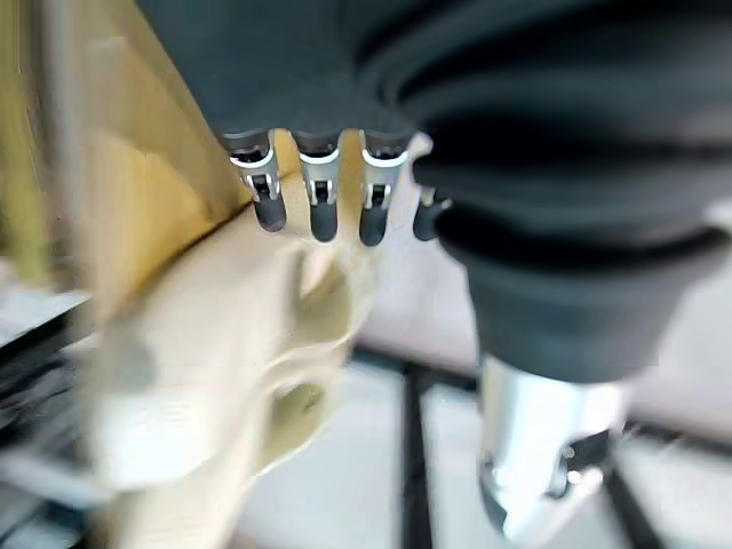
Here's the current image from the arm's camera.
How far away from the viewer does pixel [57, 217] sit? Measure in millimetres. approximately 146 millimeters
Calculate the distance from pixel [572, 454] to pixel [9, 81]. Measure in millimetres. approximately 243 millimeters
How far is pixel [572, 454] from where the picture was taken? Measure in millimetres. approximately 134 millimeters
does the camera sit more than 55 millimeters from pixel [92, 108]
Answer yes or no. yes
